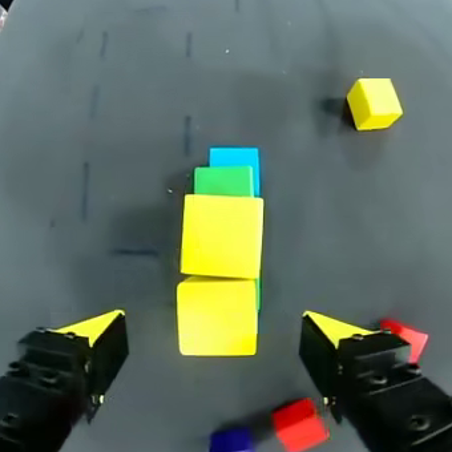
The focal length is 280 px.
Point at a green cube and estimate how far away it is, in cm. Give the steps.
Location: (213, 180)
Edges: (194, 181), (253, 181)
Size in the image = 253 - 194 = 59 px
Actual size ~ 2.9 cm
Depth = focal length * actual size / size in the image = 280 * 2.9 / 59 = 13.8 cm
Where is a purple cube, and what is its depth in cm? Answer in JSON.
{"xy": [230, 451], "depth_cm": 14.8}
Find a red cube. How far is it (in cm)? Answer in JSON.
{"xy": [298, 426], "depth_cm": 14.6}
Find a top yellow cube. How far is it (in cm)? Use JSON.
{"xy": [372, 99], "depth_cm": 16.4}
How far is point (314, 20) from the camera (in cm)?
20.8
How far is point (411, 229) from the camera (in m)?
0.180
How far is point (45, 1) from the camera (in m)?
0.251
